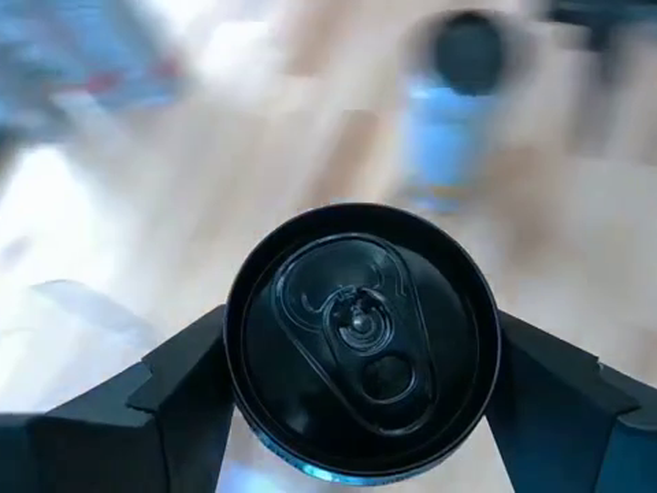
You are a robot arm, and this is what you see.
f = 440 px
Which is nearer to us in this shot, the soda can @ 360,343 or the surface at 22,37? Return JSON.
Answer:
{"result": "soda can @ 360,343"}
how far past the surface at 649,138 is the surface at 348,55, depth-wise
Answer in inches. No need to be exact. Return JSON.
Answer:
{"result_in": 3}
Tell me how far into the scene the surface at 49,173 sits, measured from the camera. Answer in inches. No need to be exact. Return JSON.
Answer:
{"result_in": 17}
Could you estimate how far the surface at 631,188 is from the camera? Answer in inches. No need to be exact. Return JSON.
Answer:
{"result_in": 14}
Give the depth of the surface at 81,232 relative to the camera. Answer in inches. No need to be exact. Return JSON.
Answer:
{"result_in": 16}
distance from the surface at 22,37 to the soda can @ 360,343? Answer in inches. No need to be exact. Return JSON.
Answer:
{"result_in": 16}
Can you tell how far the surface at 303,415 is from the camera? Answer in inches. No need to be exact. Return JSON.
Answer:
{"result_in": 3}
